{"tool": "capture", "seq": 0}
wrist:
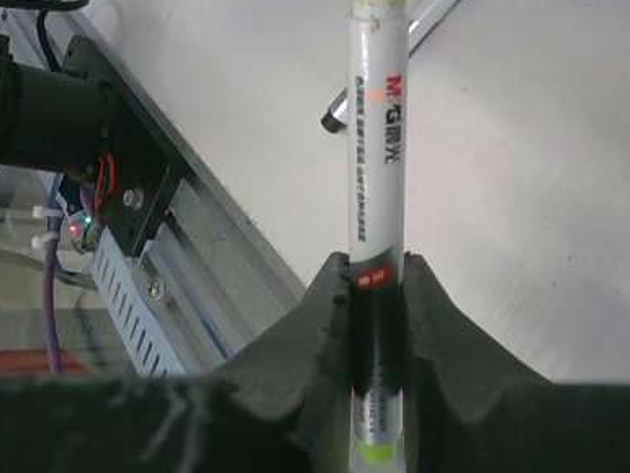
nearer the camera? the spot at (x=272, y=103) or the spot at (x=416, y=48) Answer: Depth-wise, of the spot at (x=272, y=103) and the spot at (x=416, y=48), the nearer is the spot at (x=416, y=48).
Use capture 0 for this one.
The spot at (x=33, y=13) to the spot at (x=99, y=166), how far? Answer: Measured in 3D, the distance from the spot at (x=33, y=13) to the spot at (x=99, y=166) is 23.7 centimeters.
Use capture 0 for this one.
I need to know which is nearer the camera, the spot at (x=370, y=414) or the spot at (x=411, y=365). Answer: Of the spot at (x=370, y=414) and the spot at (x=411, y=365), the lower depth value goes to the spot at (x=411, y=365).
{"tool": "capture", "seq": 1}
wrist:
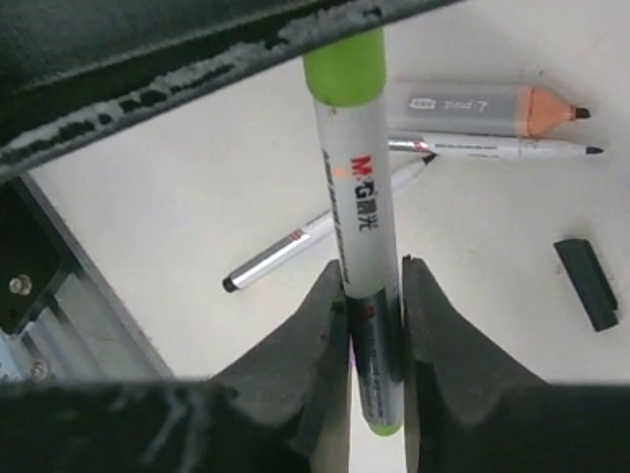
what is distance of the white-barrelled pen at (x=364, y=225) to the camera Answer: The camera's distance to the white-barrelled pen at (x=364, y=225) comes out to 10.2 centimeters.
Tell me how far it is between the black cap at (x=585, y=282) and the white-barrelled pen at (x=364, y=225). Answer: The estimated distance from the white-barrelled pen at (x=364, y=225) to the black cap at (x=585, y=282) is 19.4 centimeters.
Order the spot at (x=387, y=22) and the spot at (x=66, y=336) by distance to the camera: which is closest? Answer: Checking the spot at (x=387, y=22) against the spot at (x=66, y=336), the one with less depth is the spot at (x=387, y=22).
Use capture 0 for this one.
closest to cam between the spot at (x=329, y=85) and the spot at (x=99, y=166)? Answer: The spot at (x=329, y=85) and the spot at (x=99, y=166) differ in depth, and the closer of them is the spot at (x=329, y=85).
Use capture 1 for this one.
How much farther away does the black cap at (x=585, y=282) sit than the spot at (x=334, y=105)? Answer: With the spot at (x=334, y=105) set to zero depth, the black cap at (x=585, y=282) sits at 17.6 centimeters.
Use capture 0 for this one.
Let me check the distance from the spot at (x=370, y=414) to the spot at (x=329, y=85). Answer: Going straight from the spot at (x=370, y=414) to the spot at (x=329, y=85) covers 17.6 centimeters.
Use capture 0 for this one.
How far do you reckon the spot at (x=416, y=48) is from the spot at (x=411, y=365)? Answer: distance from the spot at (x=416, y=48) to the spot at (x=411, y=365) is roughly 17.3 centimeters
